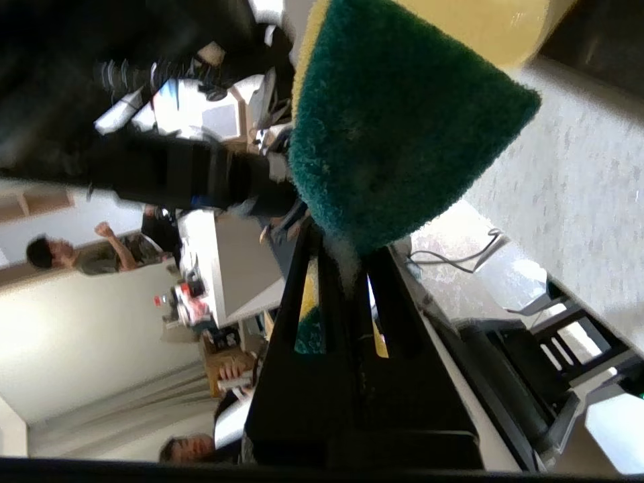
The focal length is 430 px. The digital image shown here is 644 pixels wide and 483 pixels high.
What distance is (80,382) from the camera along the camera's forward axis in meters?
4.14

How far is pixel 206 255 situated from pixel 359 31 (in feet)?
5.21

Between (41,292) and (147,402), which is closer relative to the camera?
(41,292)

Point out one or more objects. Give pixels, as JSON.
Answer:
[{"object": "sponge", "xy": [396, 128]}]

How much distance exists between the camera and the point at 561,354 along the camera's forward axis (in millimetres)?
835

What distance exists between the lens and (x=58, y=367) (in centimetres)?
391.6

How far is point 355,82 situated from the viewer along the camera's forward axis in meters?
0.10

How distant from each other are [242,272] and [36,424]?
3.99m

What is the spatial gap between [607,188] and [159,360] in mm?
4787

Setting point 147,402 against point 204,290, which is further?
point 147,402

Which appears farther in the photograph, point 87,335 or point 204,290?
point 87,335

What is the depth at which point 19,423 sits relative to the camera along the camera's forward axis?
4.00 metres

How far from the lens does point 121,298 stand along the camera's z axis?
12.542 feet

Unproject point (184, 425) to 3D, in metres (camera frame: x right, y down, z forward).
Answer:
(-1.385, 1.854, 4.310)

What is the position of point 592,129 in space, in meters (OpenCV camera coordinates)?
(0.129, -0.054, 0.215)

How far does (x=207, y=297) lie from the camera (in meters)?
1.76

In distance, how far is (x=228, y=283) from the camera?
163.9 cm

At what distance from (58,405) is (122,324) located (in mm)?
1157
